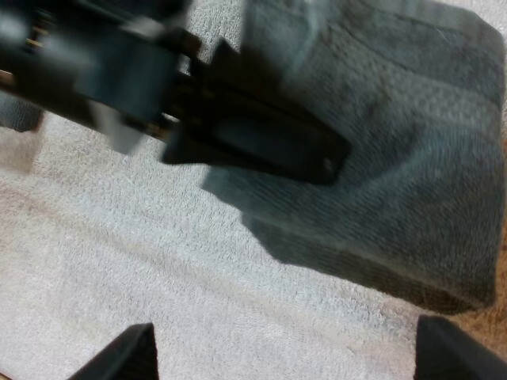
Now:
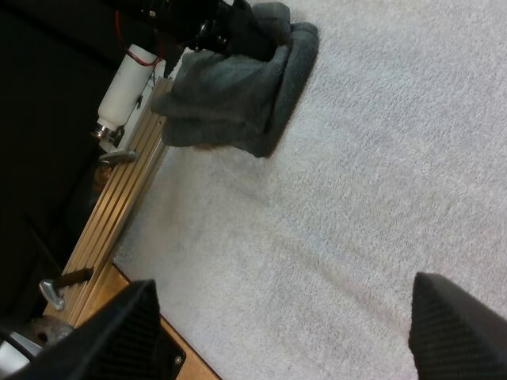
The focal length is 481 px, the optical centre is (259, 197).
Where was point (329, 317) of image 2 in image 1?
[128, 287]
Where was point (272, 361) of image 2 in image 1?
[76, 350]
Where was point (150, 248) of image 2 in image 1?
out of view
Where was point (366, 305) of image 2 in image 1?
[161, 266]
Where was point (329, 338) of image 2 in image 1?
[130, 309]
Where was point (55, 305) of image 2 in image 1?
out of view
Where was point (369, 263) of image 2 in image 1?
[158, 223]
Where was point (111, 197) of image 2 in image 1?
out of view
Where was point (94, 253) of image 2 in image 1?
out of view
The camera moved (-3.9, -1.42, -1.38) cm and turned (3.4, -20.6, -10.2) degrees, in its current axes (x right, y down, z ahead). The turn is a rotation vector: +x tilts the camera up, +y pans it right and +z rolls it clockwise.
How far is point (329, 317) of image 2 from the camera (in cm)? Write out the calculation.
Match in image 1: (128, 287)
Lens distortion: small
Without the rotation = (128, 287) rotated by (-3.4, 20.6, 10.2) degrees = (287, 304)
Disparity in x = 287 - 329 = -42 px
Pixels from centre = 287 - 259 = 28 px
Depth = (focal length · move right - pixels from centre · move ahead) / disparity = (481 · (-3.9) - 28 · (-1.38)) / (-42) = (-1875.9 - (-38.64)) / (-42) = -1837.26 / (-42) = 43.7 cm
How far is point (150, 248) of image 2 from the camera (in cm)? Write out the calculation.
Match in image 1: out of view, so can't triangulate
Depth ≈ 64.3 cm
